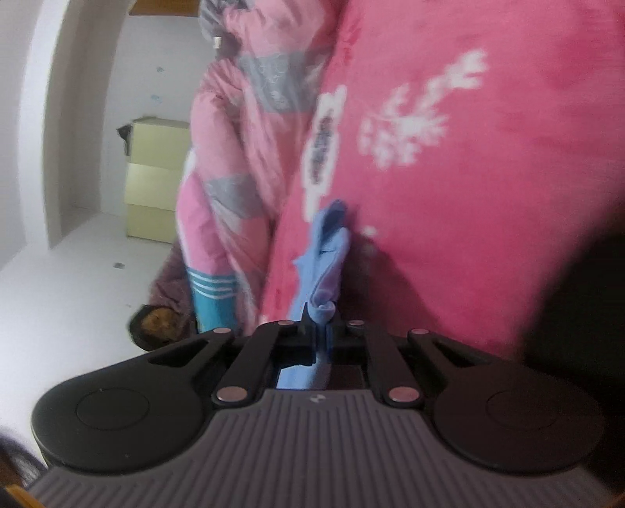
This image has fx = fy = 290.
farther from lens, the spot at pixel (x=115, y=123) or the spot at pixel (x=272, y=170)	spot at pixel (x=115, y=123)
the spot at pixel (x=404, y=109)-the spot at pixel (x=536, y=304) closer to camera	spot at pixel (x=536, y=304)
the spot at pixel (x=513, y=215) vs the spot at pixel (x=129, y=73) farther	spot at pixel (x=129, y=73)
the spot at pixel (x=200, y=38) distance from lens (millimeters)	1992
